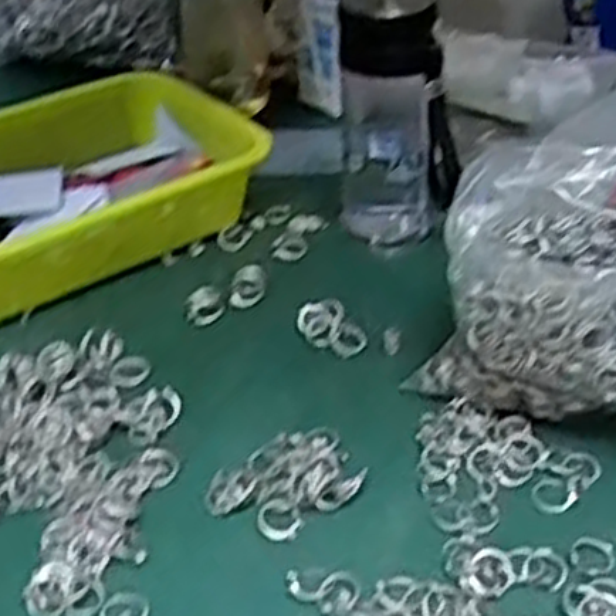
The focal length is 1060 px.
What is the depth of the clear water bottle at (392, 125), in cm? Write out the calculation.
Edge pixels: (386, 6), (387, 246)
True size ≈ 17.8 cm
Size in pixels = √((387 − 386)² + (246 − 6)²) = 240 px
Distance from the camera = focal length × true size / size in pixels = 1060 × 17.8 / 240 = 78.6 cm
